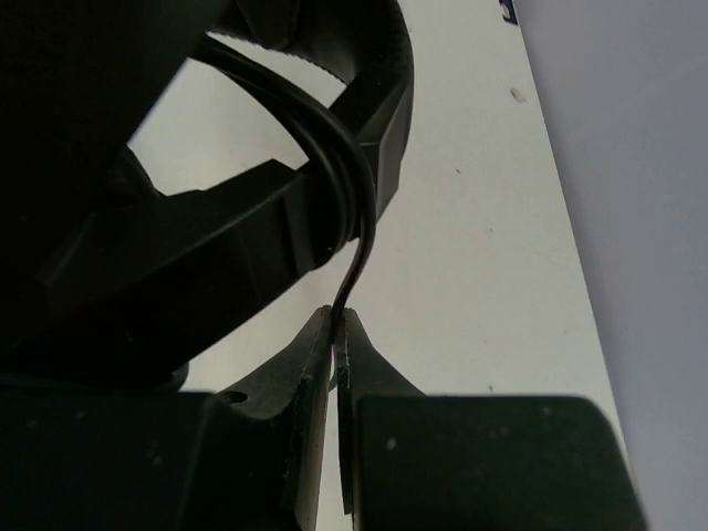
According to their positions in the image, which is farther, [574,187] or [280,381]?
[574,187]

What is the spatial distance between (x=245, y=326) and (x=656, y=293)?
523mm

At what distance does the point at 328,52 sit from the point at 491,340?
1.485ft

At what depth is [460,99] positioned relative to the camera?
2.064 feet

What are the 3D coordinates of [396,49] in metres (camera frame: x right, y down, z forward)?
(0.011, -0.056, 0.108)

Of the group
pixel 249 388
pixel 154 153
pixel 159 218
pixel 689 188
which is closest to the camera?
pixel 159 218

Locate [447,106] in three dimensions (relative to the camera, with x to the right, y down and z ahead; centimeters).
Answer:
(13.2, -23.4, 61.2)

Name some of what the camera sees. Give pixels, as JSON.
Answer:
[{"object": "cord", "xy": [352, 267]}]

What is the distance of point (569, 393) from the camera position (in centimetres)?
56.4

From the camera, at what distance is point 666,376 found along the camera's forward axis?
0.55m

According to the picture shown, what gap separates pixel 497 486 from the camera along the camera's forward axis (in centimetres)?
3.1

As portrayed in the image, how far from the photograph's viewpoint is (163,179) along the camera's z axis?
0.41 meters

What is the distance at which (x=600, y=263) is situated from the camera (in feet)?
2.07

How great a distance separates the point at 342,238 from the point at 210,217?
26 mm

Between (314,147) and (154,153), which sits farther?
(154,153)

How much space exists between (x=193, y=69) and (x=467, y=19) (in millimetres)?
466

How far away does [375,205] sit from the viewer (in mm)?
82

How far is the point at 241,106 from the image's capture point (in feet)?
1.54
